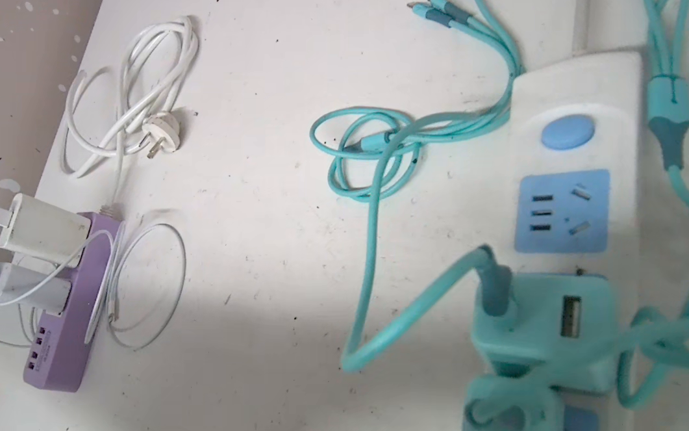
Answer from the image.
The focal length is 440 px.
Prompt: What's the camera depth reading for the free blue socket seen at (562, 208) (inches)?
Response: 7.5

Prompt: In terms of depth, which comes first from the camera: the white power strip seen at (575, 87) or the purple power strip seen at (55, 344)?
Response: white power strip

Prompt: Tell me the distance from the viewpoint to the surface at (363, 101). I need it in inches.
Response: 12.4

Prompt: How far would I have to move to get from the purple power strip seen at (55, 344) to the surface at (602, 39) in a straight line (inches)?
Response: 17.9

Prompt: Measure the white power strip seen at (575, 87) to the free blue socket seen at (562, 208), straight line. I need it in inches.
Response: 2.1

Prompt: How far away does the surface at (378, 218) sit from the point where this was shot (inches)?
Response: 10.7

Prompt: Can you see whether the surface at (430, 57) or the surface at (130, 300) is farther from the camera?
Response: surface at (130, 300)

